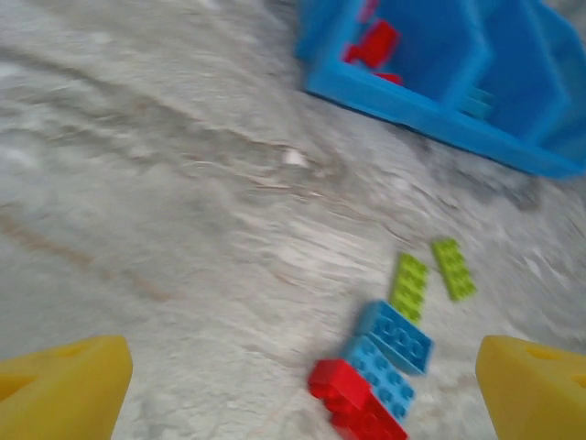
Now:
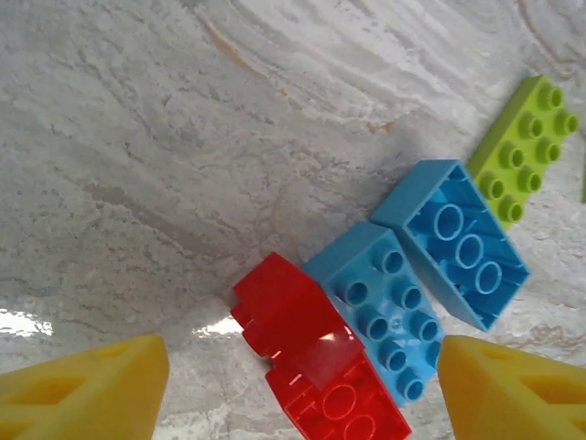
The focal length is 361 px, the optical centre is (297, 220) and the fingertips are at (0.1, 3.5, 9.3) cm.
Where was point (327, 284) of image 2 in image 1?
[349, 365]
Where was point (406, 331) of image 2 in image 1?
[388, 382]
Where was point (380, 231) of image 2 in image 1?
[362, 337]
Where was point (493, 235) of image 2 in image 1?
[410, 328]
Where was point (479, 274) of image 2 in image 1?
[412, 348]
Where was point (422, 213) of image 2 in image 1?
[377, 325]
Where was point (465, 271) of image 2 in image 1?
[405, 348]
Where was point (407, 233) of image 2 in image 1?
[374, 334]
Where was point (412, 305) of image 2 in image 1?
[387, 369]
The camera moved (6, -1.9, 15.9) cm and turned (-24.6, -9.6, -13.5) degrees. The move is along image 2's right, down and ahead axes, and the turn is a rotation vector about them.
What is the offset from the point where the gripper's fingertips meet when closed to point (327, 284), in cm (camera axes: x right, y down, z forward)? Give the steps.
Match in image 1: (349, 365)
Lens distortion: small
Corrected for the turn = (349, 365) rotated by (24.6, 9.6, 13.5) degrees = (390, 220)
Disparity in y = 220 - 284 = -64 px
Pixels from centre = 220 - 220 = 0 px
Depth = (focal length * move down - pixels from centre * move ahead) / disparity = (361 * (-1.9) - 0 * 15.9) / (-64) = (-685.9 - 0) / (-64) = -685.9 / (-64) = 10.7 cm
Right of the camera = (x - centre x) * depth / focal length = (327 - 297) * 10.7 / 361 = 0.9 cm
Down from the camera = (y - centre y) * depth / focal length = (284 - 220) * 10.7 / 361 = 1.9 cm
Offset = (right, down, depth) - fingertips = (0.9, 1.9, 10.7) - (0.1, 3.5, 9.3) = (0.8, -1.6, 1.4) cm
Between the fingers? no
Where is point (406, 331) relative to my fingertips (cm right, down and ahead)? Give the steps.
Match in image 1: (388, 382)
Lens distortion: small
Corrected for the turn = (388, 382) rotated by (24.6, 9.6, 13.5) degrees = (422, 244)
Disparity in y = 244 - 331 = -87 px
Pixels from centre = 244 - 220 = 24 px
Depth = (focal length * move down - pixels from centre * move ahead) / disparity = (361 * (-1.9) - 24 * 15.9) / (-87) = (-685.9 - 381.6) / (-87) = -1067.5 / (-87) = 12.3 cm
Right of the camera = (x - centre x) * depth / focal length = (406 - 297) * 12.3 / 361 = 3.7 cm
Down from the camera = (y - centre y) * depth / focal length = (331 - 220) * 12.3 / 361 = 3.8 cm
Offset = (right, down, depth) - fingertips = (3.7, 3.8, 12.3) - (0.1, 3.5, 9.3) = (3.6, 0.3, 3.0) cm
Between the fingers? no
